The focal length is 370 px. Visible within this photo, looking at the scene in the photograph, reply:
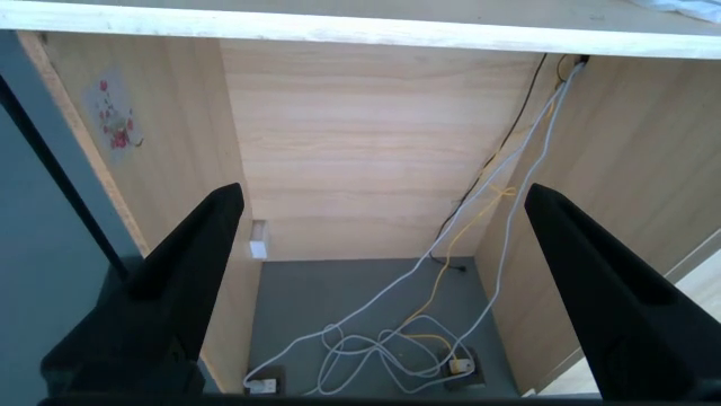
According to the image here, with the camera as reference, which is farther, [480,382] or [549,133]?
[480,382]

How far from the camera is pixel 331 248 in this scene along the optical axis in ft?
4.08

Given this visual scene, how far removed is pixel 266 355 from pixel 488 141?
84.7 cm

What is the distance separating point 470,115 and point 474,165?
6.44 inches

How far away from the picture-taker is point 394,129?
930mm

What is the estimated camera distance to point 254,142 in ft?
3.00

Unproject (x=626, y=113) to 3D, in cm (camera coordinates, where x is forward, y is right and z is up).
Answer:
(71.4, 49.3, 19.6)

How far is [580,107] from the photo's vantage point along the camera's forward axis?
82.5 cm

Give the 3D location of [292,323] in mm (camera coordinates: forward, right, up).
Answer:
(1150, -213, -320)

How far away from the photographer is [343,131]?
0.92 m

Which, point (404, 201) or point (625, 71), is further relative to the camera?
point (404, 201)

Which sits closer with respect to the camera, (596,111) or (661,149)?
(661,149)

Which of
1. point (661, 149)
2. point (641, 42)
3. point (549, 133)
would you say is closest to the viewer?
point (641, 42)

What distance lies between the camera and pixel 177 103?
54.3 cm

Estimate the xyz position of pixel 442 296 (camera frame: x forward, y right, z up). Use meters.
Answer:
(1.238, 0.255, -0.256)

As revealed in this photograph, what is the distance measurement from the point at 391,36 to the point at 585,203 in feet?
2.35

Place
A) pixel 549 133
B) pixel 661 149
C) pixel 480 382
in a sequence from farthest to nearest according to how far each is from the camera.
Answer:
pixel 480 382
pixel 549 133
pixel 661 149

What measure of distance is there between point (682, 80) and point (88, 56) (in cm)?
81.4

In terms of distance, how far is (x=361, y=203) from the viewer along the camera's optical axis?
1.11 metres

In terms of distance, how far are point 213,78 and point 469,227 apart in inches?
33.78

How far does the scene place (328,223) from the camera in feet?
3.79

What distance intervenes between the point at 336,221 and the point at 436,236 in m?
0.34

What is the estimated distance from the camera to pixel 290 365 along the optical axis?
1.08 metres
